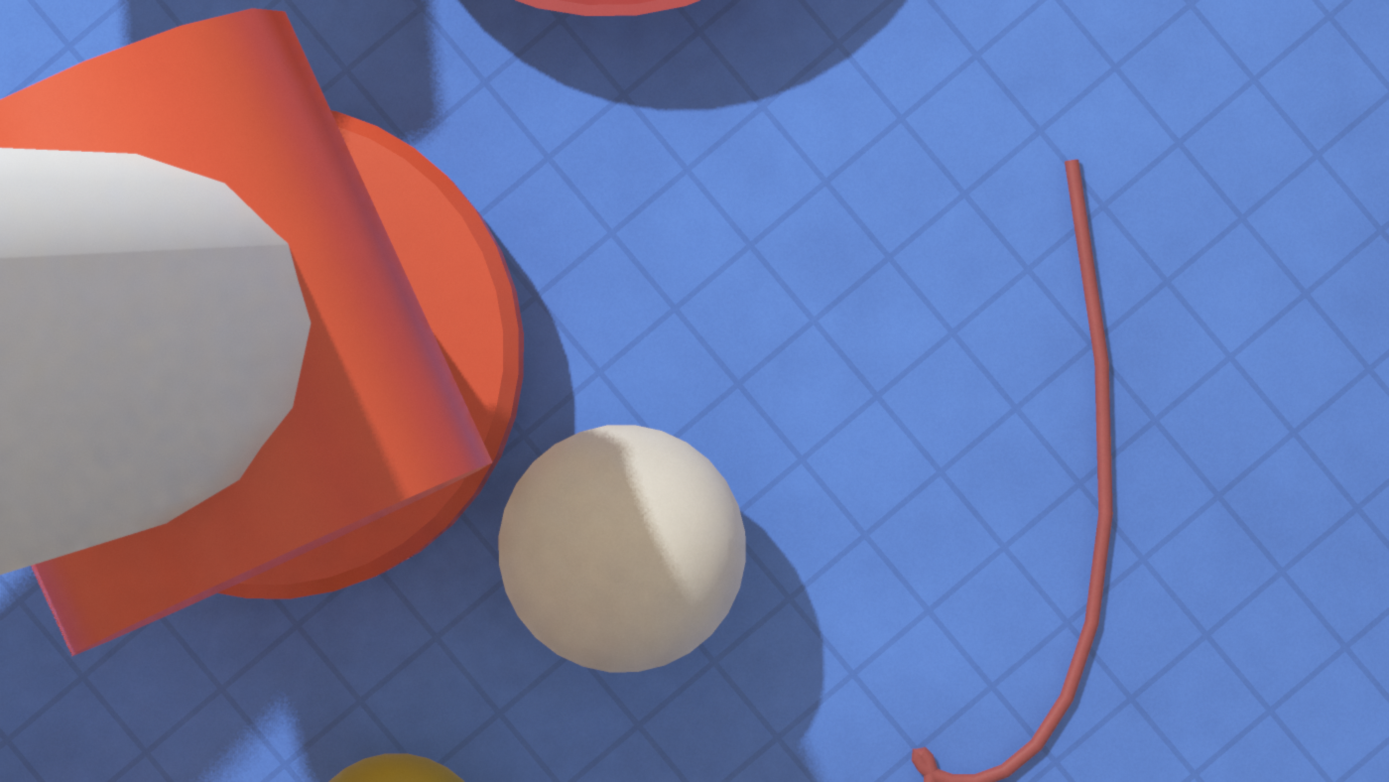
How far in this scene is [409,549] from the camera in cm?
93.5

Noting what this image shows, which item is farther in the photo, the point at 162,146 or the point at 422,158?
the point at 422,158

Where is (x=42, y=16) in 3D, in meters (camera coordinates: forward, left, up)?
(0.970, 0.182, 0.105)

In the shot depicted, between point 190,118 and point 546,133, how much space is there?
0.249m

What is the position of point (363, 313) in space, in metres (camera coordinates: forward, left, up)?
(0.743, 0.071, 0.017)

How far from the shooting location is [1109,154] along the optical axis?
0.969 metres

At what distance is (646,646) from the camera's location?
914mm

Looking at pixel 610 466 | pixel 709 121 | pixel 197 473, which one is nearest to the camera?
pixel 197 473

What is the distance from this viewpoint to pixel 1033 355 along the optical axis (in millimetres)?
968

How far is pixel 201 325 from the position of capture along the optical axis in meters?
0.654

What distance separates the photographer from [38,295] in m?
0.570

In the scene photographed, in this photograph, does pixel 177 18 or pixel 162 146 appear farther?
pixel 177 18

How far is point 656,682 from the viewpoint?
3.174 ft

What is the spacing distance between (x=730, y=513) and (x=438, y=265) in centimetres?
10.4

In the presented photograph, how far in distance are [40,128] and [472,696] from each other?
292 millimetres

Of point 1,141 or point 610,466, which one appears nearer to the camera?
point 1,141

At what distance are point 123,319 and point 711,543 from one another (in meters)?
0.324

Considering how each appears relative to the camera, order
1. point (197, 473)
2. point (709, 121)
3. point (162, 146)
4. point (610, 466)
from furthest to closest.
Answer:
point (709, 121)
point (610, 466)
point (162, 146)
point (197, 473)

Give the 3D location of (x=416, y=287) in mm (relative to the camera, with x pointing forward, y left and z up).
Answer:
(934, 75, 28)

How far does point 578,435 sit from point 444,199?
0.240 feet

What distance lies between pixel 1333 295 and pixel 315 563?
29.2cm

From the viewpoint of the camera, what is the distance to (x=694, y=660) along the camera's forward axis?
3.174ft

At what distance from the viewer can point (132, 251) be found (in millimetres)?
627
